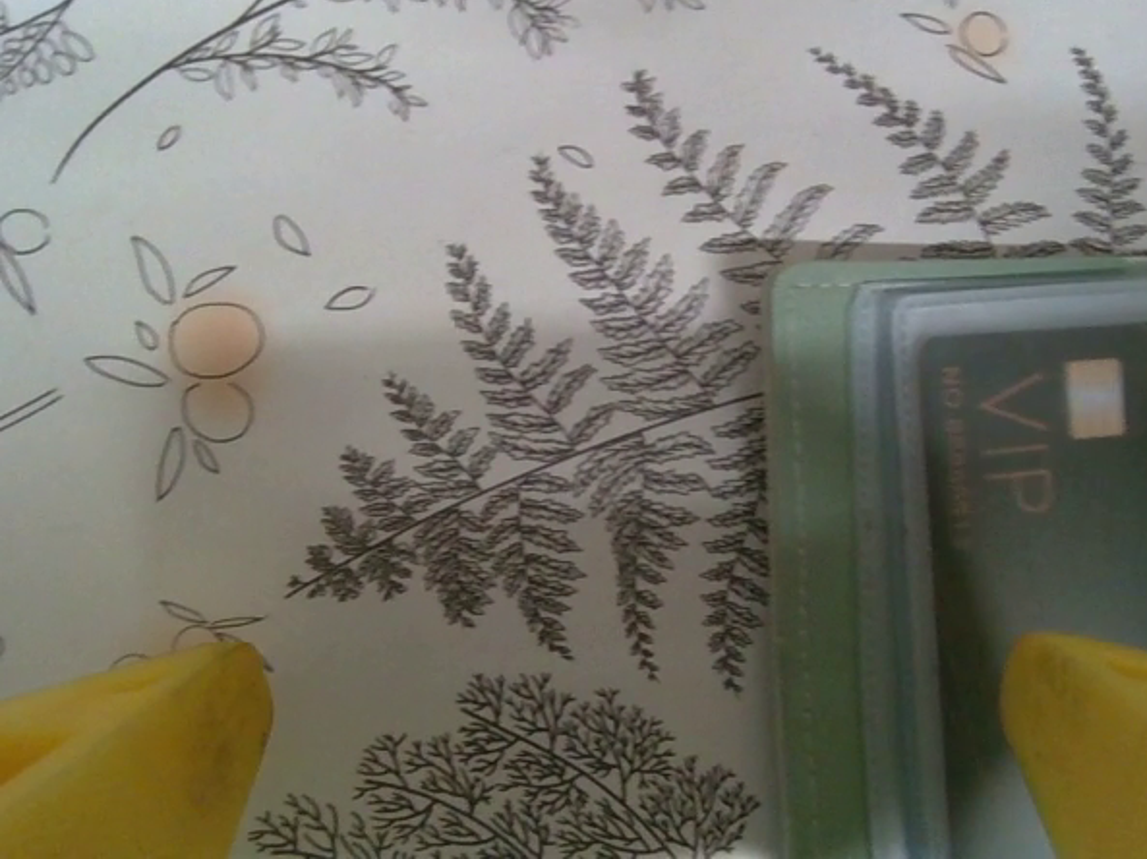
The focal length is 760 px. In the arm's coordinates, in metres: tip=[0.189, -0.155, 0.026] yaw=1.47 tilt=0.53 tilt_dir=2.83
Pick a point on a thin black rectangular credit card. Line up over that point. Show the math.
Thin black rectangular credit card: pixel (1080, 442)
Spot straight below the gripper: (625, 638)
Gap right in the image ≈ 0.064 m
Gap up in the image ≈ 0.028 m
Image right, in the arm's axes = (cos(yaw), sin(yaw)) = (cos(1.47), sin(1.47)) = (0.101, 0.995)
Image up, in the arm's axes = (-sin(yaw), cos(yaw)) = (-0.995, 0.101)
Move = gap right · image right + gap up · image up = 0.064 · (0.101, 0.995) + 0.028 · (-0.995, 0.101) = (-0.021, 0.067) m
Target = tip + move = (0.189, -0.155) + (-0.021, 0.067) = (0.168, -0.088) m
Length of the move = √((-0.021)² + 0.067²) = 0.070 m
Lined up already (within 0.02 m)? 0.070 ≥ 0.02, so no
